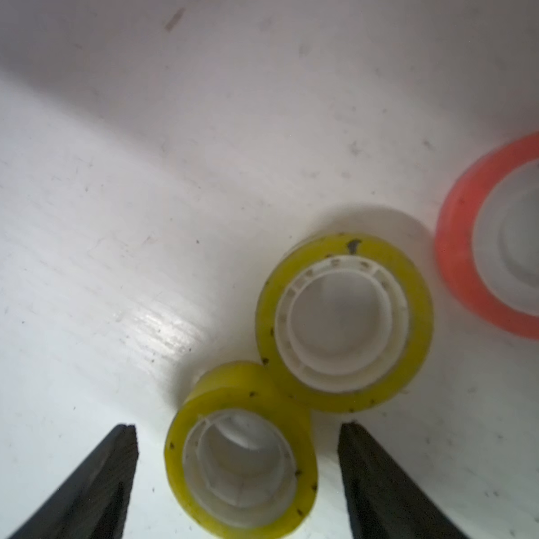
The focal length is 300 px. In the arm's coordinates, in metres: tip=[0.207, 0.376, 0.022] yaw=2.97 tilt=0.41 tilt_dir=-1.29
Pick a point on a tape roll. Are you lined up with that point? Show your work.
Tape roll: pixel (241, 465)
Going straight down, the gripper lands at: (244, 413)
Gap right in the picture ~ -0.001 m
Gap up in the picture ~ -0.017 m
Picture right, in the arm's axes = (cos(yaw), sin(yaw)) = (cos(2.97), sin(2.97)) = (-0.985, 0.171)
Picture up, in the arm's axes = (-sin(yaw), cos(yaw)) = (-0.171, -0.985)
Move = gap right * picture right + gap up * picture up = -0.001 * (-0.985, 0.171) + (-0.017) * (-0.171, -0.985) = (0.004, 0.017) m
Goal = tip + move = (0.207, 0.376) + (0.004, 0.017) = (0.211, 0.393) m
Distance to move = sqrt(0.004**2 + 0.017**2) = 0.017 m
Lined up (within 0.02 m)? 0.017 < 0.02, so yes
